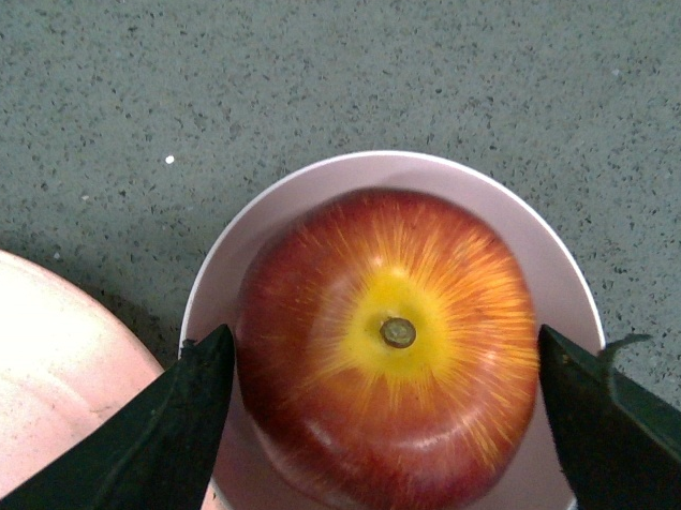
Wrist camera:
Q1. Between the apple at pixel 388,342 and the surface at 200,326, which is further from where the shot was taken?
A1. the surface at 200,326

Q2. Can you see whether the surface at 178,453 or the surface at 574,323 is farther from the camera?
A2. the surface at 574,323

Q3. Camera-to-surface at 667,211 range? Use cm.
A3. 18.8 centimeters

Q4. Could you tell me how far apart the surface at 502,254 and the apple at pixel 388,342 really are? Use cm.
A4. 3.4 centimeters

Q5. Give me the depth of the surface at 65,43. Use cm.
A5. 18.0 centimeters

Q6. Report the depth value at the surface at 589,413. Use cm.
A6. 7.9 centimeters

